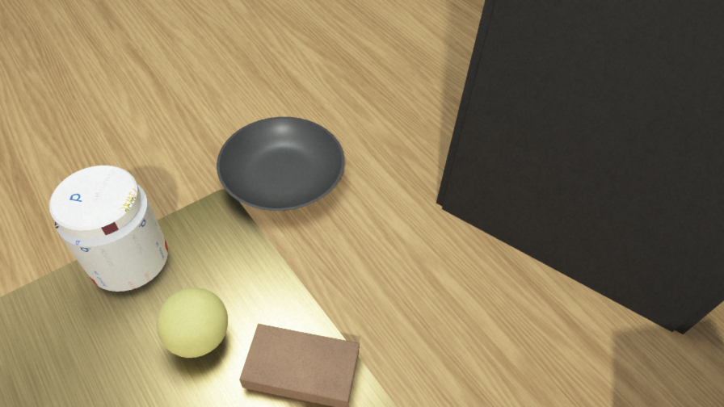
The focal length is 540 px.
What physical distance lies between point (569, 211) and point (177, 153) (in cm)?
41.2

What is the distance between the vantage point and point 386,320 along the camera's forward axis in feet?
1.593

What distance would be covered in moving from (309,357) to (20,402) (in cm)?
23.1

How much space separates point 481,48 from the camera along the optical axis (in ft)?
1.358

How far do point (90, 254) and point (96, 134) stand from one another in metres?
0.227

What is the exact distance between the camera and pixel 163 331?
0.423m

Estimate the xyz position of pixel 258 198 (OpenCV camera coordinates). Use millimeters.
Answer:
(-107, -5, 557)

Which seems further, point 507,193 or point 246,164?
point 246,164

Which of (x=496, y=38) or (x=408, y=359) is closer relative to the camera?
(x=496, y=38)

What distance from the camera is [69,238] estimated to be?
0.429m

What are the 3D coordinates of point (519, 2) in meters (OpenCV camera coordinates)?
(0.108, -0.138, 0.368)

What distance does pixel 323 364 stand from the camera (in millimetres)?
436

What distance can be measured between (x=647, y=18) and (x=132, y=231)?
402 millimetres

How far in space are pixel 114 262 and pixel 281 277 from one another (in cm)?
14.5

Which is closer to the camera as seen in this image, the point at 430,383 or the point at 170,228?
the point at 430,383

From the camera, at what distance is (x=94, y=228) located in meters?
0.416

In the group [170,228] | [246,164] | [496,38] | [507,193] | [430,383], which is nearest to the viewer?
[496,38]

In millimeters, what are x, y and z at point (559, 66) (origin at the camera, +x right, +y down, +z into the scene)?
(140, -97, 382)

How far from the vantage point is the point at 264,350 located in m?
0.441

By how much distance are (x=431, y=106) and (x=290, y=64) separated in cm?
19.4

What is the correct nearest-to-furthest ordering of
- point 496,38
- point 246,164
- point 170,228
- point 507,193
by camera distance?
point 496,38
point 507,193
point 170,228
point 246,164

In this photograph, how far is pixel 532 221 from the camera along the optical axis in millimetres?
500

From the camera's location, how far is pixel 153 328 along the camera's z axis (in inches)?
18.56
